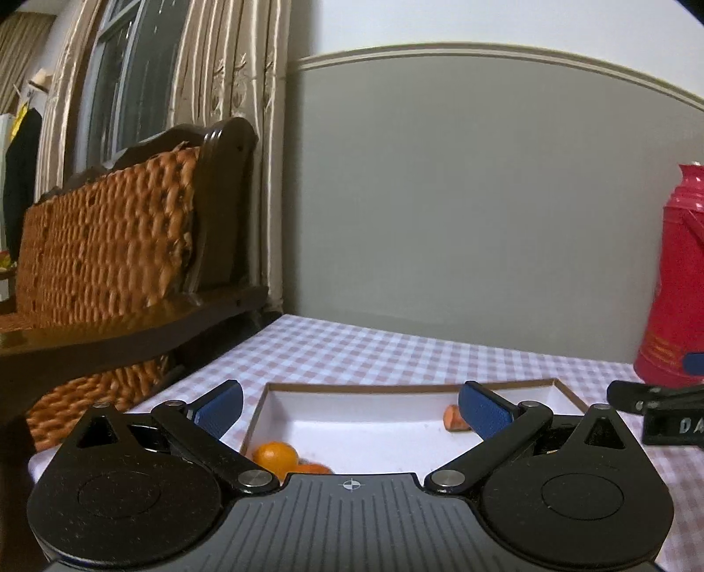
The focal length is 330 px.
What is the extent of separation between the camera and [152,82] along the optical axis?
1.008 metres

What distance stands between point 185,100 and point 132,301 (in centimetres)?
47.8

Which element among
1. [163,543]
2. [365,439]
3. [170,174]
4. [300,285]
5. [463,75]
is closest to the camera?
[163,543]

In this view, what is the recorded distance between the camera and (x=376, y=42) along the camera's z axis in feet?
1.721

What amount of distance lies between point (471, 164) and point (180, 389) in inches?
22.42

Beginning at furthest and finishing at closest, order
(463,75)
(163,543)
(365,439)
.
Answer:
(463,75), (365,439), (163,543)

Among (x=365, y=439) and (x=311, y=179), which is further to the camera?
(x=311, y=179)

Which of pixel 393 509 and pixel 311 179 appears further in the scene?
pixel 311 179

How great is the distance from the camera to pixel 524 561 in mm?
36

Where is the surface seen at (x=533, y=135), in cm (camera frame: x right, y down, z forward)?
(31.5, -29.3, 45.5)

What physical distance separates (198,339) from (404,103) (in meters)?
0.555

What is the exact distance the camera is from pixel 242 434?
0.971 feet

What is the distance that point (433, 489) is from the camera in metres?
0.059

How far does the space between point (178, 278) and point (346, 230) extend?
32.8 cm

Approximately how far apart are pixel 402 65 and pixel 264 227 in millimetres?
424

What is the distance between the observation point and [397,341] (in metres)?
0.552

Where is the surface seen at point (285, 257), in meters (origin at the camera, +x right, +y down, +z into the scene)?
(-0.142, -0.099, 0.695)

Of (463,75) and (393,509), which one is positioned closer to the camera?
(393,509)

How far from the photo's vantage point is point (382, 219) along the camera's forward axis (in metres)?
0.597

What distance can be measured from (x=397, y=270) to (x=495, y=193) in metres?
0.229

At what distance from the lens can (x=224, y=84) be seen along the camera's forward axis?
1.817 ft

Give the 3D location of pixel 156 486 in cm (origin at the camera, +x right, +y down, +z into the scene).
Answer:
(-4.0, 3.7, 5.1)

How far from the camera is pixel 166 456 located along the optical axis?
0.062 meters
